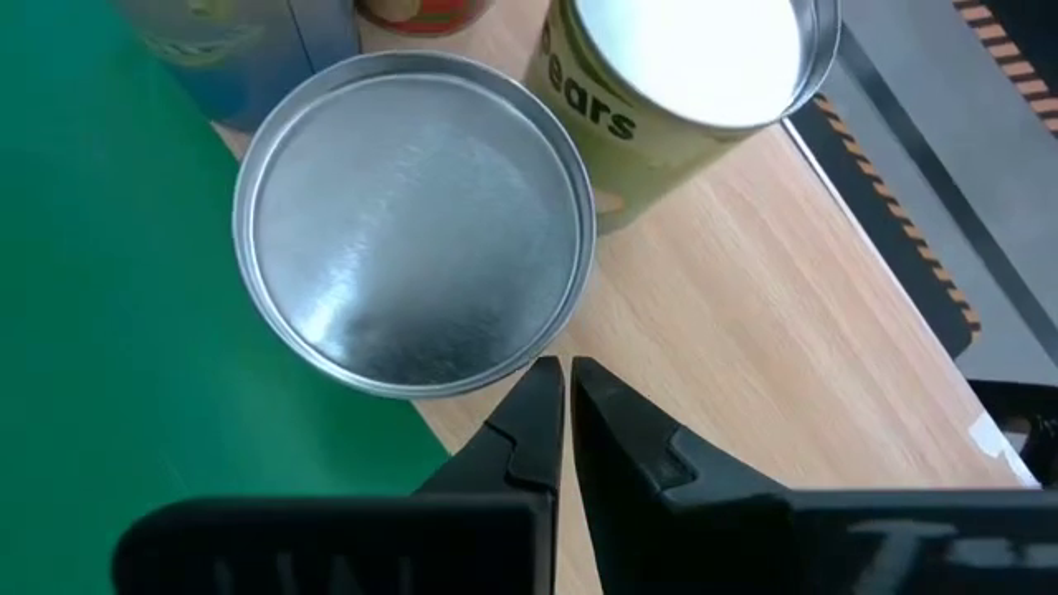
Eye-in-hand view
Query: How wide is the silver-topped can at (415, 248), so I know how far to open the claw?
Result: Looks like 7.2 cm.
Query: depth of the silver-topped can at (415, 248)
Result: The camera is 11.3 cm from the silver-topped can at (415, 248).
